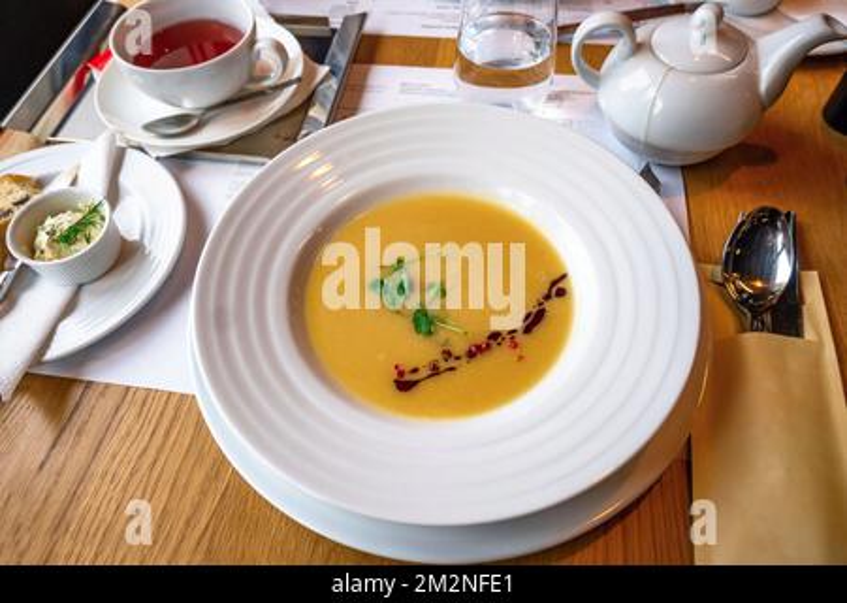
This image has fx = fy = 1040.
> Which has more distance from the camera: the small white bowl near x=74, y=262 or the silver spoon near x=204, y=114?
the silver spoon
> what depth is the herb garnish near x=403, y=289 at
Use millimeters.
about 592 mm
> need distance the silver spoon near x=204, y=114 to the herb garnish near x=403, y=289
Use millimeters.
about 202 mm
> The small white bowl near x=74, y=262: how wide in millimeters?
about 64 mm
